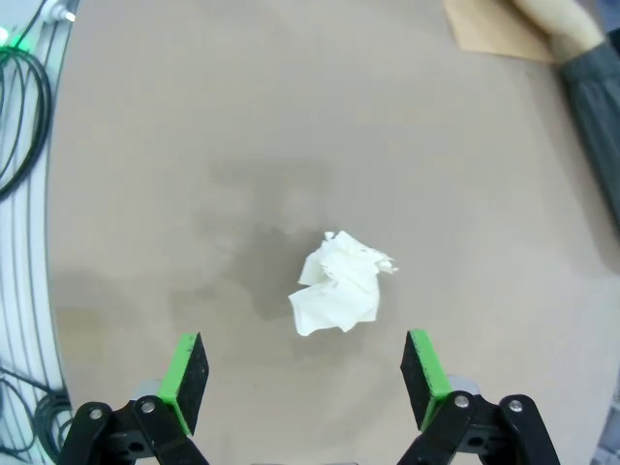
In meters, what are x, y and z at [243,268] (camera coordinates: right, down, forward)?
(-0.044, 0.018, 0.232)

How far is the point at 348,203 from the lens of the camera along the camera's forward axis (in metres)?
0.239

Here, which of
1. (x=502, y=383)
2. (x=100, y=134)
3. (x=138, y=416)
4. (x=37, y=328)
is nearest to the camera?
(x=138, y=416)

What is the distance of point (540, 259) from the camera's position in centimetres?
26.5

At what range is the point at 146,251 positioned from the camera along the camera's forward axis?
22.2cm

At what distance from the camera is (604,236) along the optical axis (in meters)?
0.278

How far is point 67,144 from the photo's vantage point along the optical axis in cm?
21.0

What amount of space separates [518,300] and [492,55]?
0.217 meters

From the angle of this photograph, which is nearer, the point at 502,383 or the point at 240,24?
the point at 240,24

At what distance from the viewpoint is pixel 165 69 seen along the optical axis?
8.56 inches

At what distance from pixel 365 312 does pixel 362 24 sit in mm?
214

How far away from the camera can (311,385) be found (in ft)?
0.793

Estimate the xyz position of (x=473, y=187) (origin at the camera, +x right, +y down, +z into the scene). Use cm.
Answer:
(12.7, -4.3, 25.2)

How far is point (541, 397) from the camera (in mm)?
274

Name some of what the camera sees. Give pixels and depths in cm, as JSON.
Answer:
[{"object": "crumpled paper ball", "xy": [341, 286], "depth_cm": 20.0}]

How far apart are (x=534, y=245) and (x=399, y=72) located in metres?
0.185

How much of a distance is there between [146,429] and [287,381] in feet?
0.560

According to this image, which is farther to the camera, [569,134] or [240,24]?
[569,134]
